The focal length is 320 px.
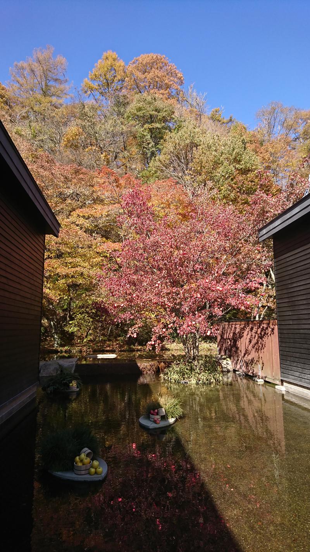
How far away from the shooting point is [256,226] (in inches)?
527

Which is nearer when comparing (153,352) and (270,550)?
(270,550)

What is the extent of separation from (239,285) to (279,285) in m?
1.09

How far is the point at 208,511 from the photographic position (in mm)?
2885

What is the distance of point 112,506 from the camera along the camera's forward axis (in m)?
2.96

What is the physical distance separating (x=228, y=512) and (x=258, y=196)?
1270cm

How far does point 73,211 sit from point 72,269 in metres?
3.83

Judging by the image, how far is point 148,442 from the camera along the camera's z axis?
4.75m

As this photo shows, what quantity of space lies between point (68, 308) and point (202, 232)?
874cm

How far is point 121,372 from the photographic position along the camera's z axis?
1208cm

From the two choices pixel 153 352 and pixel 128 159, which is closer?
pixel 153 352

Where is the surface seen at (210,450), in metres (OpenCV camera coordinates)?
(0.76, 2.41, 4.38)

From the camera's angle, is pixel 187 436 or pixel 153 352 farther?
pixel 153 352

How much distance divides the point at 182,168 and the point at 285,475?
21044mm

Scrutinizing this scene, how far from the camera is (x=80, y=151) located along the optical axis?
21859 millimetres

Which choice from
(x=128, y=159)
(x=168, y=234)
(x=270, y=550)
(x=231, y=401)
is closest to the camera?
(x=270, y=550)

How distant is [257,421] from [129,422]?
2.29 meters

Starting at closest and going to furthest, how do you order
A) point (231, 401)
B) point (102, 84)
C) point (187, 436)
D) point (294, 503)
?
point (294, 503), point (187, 436), point (231, 401), point (102, 84)

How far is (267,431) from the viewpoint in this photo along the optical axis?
16.8 feet

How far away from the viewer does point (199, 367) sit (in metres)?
10.4

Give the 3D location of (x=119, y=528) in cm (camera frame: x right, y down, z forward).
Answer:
(-30, 210, 264)

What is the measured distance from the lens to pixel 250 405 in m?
6.82

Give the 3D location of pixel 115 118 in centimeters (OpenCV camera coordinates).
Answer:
(-320, -1267, 2545)
